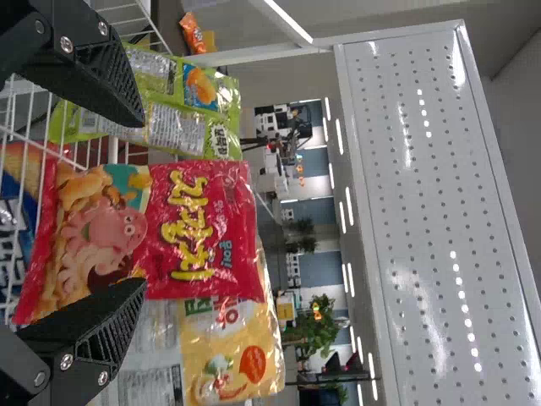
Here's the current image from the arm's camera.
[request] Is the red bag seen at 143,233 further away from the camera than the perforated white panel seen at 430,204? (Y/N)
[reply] N
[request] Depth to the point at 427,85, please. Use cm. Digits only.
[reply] 45.6
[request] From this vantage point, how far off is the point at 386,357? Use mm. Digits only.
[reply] 384
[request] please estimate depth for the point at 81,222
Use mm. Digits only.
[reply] 332
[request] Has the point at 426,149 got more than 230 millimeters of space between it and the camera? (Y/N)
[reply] Y
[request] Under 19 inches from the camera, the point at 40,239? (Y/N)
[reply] Y
